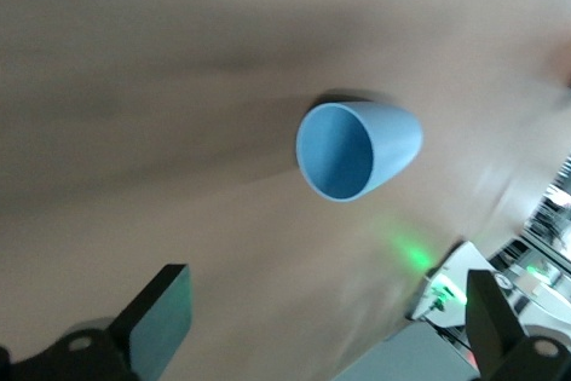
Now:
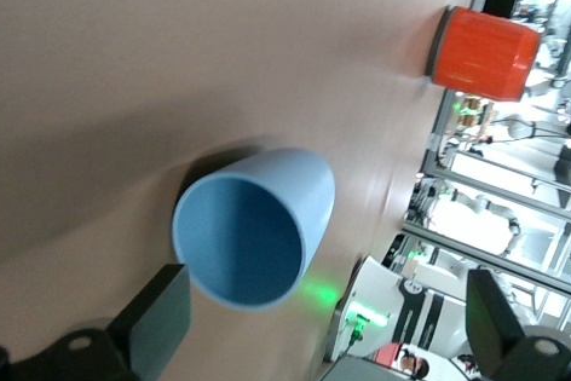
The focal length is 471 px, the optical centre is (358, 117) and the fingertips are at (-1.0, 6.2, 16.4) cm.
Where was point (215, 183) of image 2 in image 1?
[334, 111]
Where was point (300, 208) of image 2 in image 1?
[382, 146]
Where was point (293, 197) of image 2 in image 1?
[379, 137]
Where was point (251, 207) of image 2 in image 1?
[354, 141]
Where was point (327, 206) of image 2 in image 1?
[407, 155]
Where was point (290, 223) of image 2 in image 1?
[370, 152]
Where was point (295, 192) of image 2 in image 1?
[383, 135]
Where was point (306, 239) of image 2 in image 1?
[376, 166]
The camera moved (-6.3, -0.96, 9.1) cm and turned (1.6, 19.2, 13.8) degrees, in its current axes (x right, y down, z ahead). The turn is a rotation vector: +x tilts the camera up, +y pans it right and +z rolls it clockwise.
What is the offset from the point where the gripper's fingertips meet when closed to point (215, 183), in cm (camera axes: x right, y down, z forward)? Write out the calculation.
Match in image 1: (334, 111)
Lens distortion: small
With the camera's turn undone = (334, 111) rotated by (-1.6, -19.2, -13.8) degrees = (169, 151)
Shift in x = 169 - 215 = -46 px
Pixels from centre = 169 - 358 = -189 px
Depth = (focal length * move right - pixels from centre * move ahead) / shift = (471 * (-6.3) - (-189) * 9.1) / (-46) = (-2967.3 - (-1719.9)) / (-46) = -1247.4 / (-46) = 27.1 cm
Right of the camera = (x - centre x) * depth / focal length = (215 - 358) * 27.1 / 471 = -8.2 cm
Down from the camera = (y - centre y) * depth / focal length = (183 - 117) * 27.1 / 471 = 3.8 cm
From the fingertips = (right, down, depth) - fingertips = (-8.2, 3.8, 27.1) - (-1.0, 6.2, 16.4) = (-7.2, -2.4, 10.7) cm
Between the fingers? no
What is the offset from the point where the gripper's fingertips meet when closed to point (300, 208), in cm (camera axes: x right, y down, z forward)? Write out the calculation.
Match in image 1: (382, 146)
Lens distortion: small
With the camera's turn undone = (382, 146) rotated by (-1.6, -19.2, -13.8) degrees = (230, 173)
Shift in x = 230 - 300 = -70 px
Pixels from centre = 230 - 358 = -128 px
Depth = (focal length * move right - pixels from centre * move ahead) / shift = (471 * (-6.3) - (-128) * 9.1) / (-70) = (-2967.3 - (-1164.8)) / (-70) = -1802.5 / (-70) = 25.8 cm
Right of the camera = (x - centre x) * depth / focal length = (300 - 358) * 25.8 / 471 = -3.2 cm
Down from the camera = (y - centre y) * depth / focal length = (208 - 117) * 25.8 / 471 = 5.0 cm
From the fingertips = (right, down, depth) - fingertips = (-3.2, 5.0, 25.8) - (-1.0, 6.2, 16.4) = (-2.2, -1.2, 9.4) cm
Between the fingers? no
